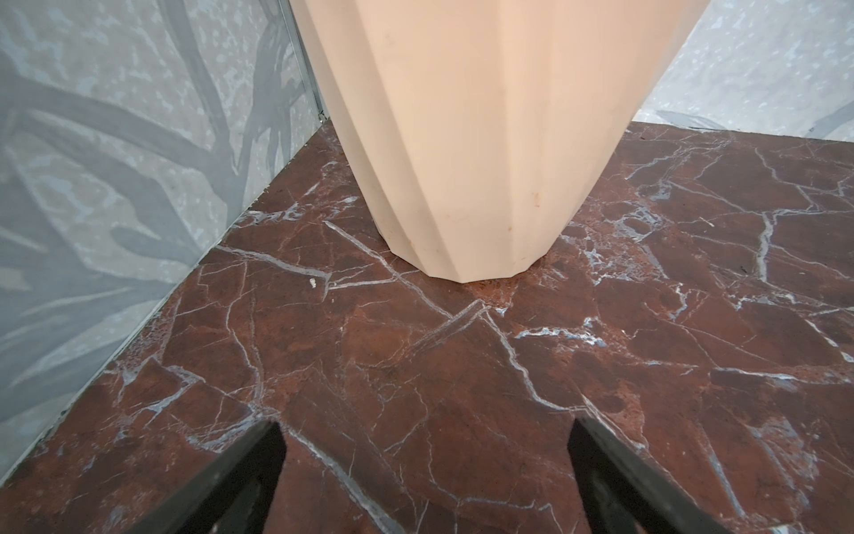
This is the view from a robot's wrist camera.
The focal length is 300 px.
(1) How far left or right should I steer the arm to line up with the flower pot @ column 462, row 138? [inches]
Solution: Should be 0.6 inches to the right.
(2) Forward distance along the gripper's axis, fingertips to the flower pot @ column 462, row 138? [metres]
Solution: The flower pot @ column 462, row 138: 0.064 metres.
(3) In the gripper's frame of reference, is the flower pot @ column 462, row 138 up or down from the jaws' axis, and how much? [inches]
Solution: The gripper should go 3.0 inches up.
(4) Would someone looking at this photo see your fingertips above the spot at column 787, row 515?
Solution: Yes.
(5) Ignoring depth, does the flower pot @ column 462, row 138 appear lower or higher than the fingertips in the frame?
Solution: In the frame, the flower pot @ column 462, row 138 appears higher than the fingertips.
